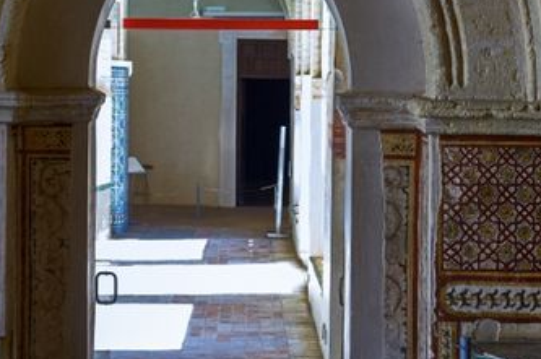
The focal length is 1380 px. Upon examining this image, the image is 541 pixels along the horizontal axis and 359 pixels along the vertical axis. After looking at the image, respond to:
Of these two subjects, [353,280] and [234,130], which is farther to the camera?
[234,130]

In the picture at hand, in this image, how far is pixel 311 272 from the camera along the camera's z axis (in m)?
13.0

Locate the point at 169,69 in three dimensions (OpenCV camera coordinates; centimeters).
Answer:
(-159, -175, 2170)

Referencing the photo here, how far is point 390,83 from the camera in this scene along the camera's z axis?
7.09 meters

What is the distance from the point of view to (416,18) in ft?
22.8

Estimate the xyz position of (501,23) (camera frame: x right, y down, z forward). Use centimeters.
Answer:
(110, -75, 663)

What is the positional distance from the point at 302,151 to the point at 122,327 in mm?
4516

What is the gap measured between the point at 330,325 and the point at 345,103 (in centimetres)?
332

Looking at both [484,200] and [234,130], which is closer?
[484,200]

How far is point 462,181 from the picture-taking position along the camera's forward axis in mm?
6647

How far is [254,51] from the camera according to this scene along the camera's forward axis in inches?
850

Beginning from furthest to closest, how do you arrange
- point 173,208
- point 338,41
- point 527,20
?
point 173,208
point 338,41
point 527,20

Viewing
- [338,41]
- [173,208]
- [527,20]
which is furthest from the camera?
[173,208]

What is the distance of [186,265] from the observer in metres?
14.9

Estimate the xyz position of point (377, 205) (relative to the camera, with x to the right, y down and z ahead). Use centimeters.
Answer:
(55, 13, 714)

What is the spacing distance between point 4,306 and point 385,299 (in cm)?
191

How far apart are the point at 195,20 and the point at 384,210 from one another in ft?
26.4

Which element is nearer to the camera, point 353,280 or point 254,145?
point 353,280

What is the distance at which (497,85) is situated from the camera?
6647 mm

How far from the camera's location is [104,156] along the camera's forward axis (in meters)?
17.5

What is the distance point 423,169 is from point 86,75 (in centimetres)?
183

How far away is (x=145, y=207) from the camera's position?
2116 centimetres

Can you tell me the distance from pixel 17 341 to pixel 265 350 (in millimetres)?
4090
